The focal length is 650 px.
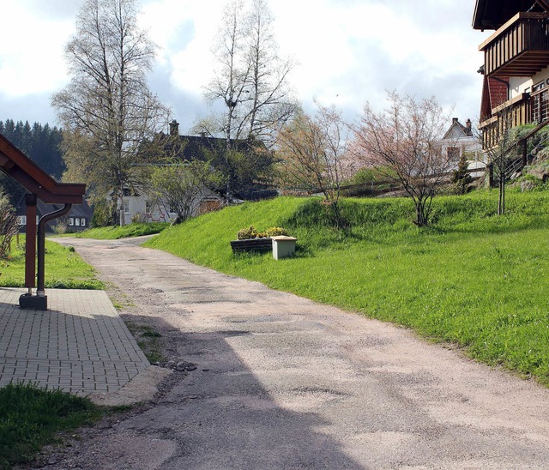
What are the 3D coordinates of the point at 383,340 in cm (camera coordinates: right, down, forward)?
(152, 148, 918)

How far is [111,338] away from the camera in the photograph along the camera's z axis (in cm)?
916

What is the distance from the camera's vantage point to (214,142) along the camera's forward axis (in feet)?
163

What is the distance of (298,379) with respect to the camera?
6988 millimetres

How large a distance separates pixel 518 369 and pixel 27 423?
510 centimetres

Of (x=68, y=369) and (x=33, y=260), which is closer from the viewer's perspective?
(x=68, y=369)

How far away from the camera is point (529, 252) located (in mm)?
13305

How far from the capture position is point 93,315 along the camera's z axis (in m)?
11.2

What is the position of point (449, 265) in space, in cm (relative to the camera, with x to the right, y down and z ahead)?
(355, 62, 1323)

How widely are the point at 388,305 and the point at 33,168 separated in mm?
6546

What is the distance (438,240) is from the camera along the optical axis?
18531mm

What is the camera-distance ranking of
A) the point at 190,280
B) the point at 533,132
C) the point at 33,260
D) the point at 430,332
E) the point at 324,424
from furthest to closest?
1. the point at 533,132
2. the point at 190,280
3. the point at 33,260
4. the point at 430,332
5. the point at 324,424

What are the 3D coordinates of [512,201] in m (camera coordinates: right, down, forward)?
(7.59, -1.05, 20.84)

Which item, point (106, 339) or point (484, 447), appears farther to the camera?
point (106, 339)

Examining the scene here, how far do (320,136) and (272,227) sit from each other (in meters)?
5.28

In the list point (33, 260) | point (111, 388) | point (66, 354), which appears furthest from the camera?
point (33, 260)

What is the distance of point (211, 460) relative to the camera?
15.0 feet

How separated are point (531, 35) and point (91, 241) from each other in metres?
27.7

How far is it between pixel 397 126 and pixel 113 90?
30303 mm

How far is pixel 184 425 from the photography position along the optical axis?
5.41 meters

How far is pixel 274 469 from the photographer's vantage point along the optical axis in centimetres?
439

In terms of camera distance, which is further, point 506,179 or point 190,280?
point 506,179

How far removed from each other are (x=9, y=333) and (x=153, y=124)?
40.4 meters
